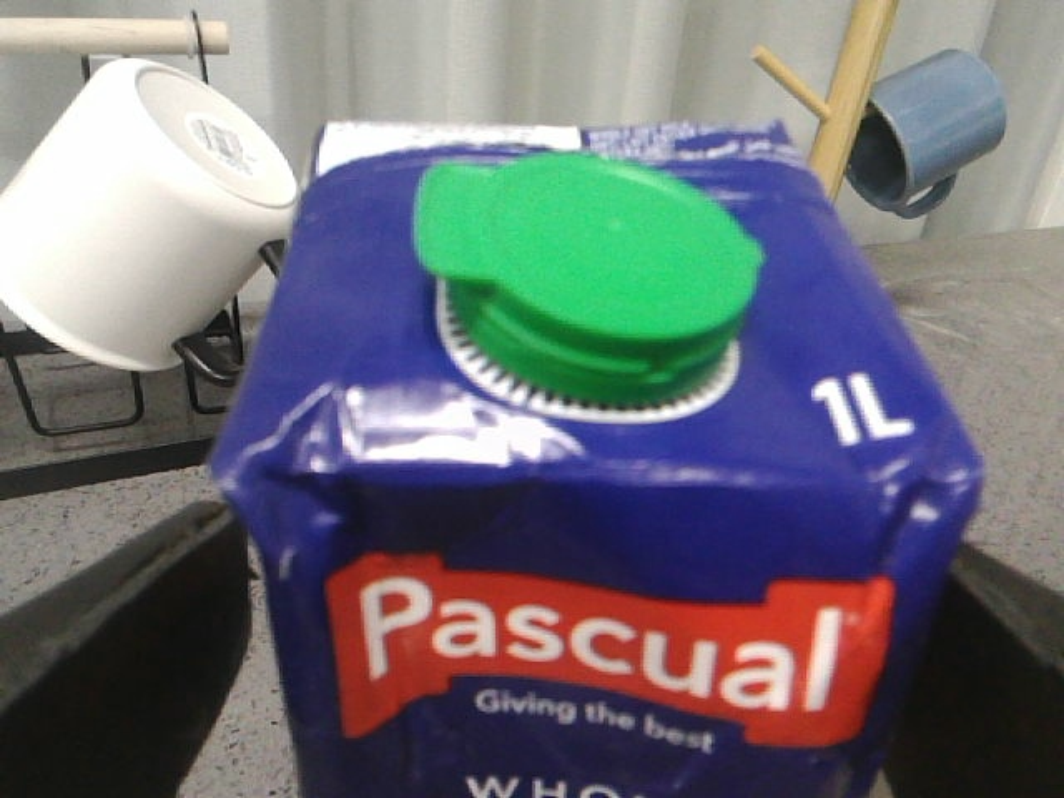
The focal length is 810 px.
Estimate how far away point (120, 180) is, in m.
0.279
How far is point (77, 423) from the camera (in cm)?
38.5
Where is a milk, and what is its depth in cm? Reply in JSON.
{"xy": [600, 501], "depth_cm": 6.0}
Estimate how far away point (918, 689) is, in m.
0.080
